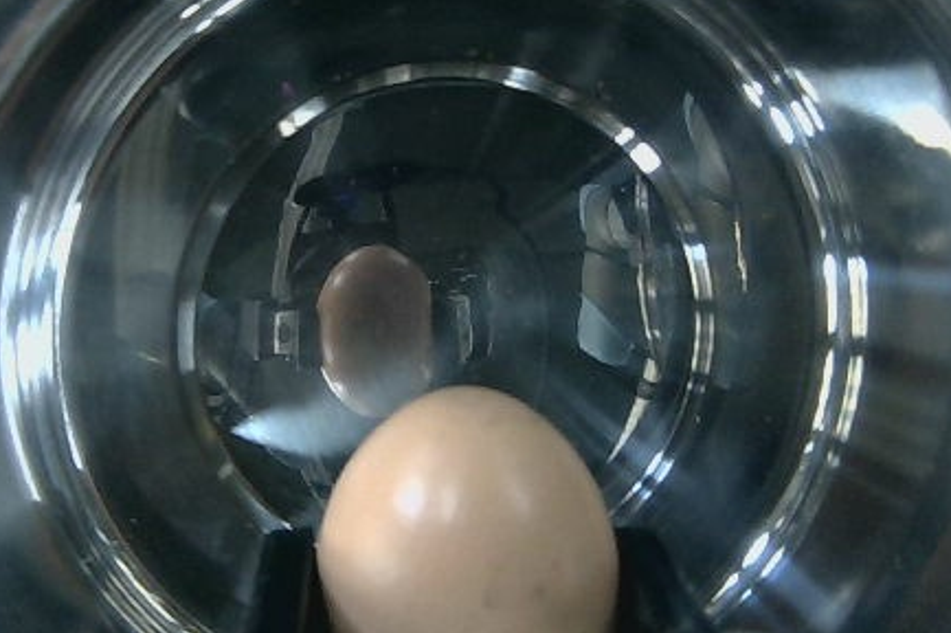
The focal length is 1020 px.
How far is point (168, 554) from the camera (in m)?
0.247
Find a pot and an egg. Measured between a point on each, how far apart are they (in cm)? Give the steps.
Pot: at (642, 12), depth: about 22.7 cm
Egg: at (466, 539), depth: about 12.9 cm
Gap across the image: about 9.9 cm
Depth gap = 22.7 - 12.9 = 9.8 cm
Straight-line distance = sqrt(gap across the image^2 + depth gap^2) = sqrt(9.9^2 + 9.8^2) = 13.9 cm
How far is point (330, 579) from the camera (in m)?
0.138
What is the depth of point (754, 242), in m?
0.246
